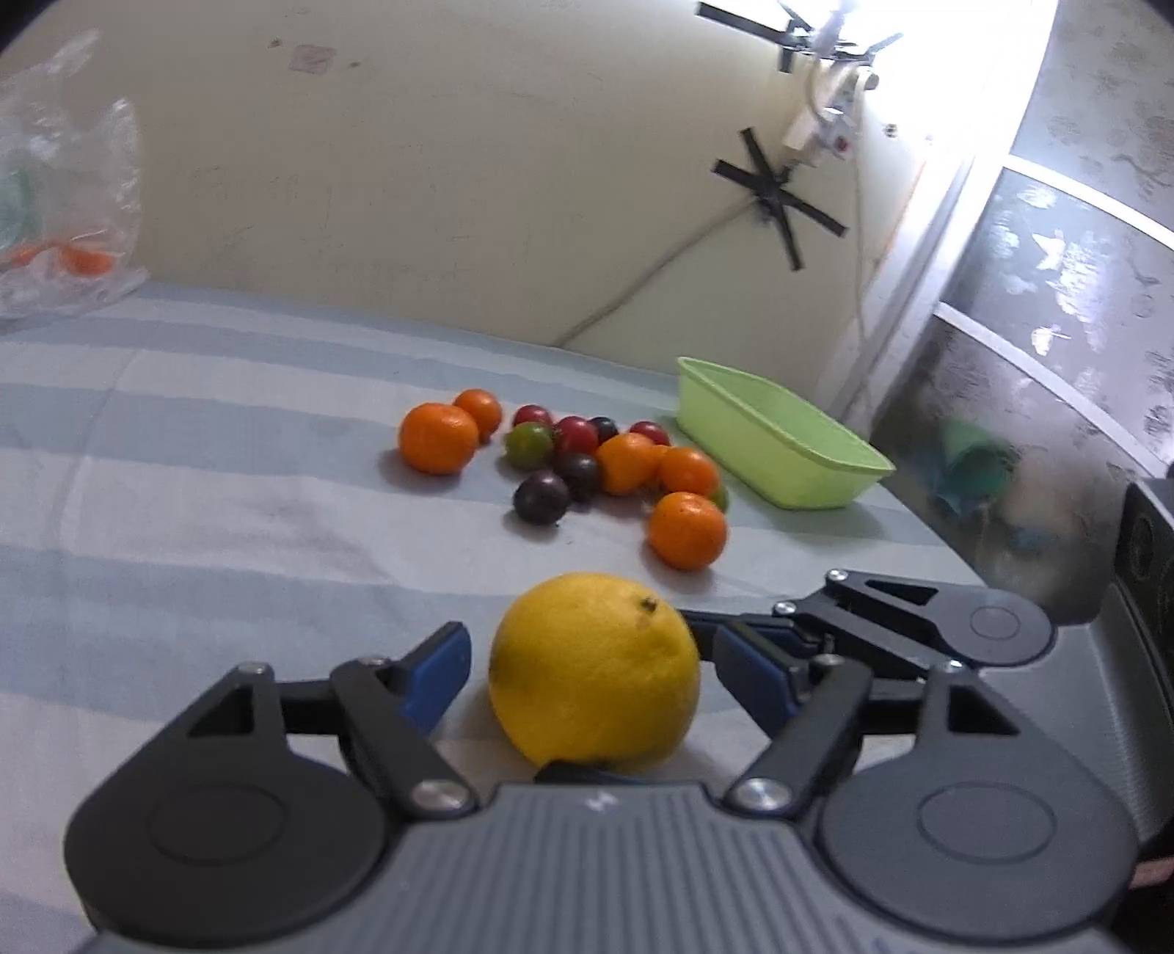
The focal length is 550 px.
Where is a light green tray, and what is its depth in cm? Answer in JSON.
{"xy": [800, 459], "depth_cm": 35.3}
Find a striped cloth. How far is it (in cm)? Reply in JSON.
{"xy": [205, 505], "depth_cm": 17.3}
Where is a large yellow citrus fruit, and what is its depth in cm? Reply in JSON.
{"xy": [593, 660], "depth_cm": 12.4}
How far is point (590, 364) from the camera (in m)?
0.533
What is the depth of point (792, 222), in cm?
57.2
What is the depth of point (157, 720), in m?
0.104
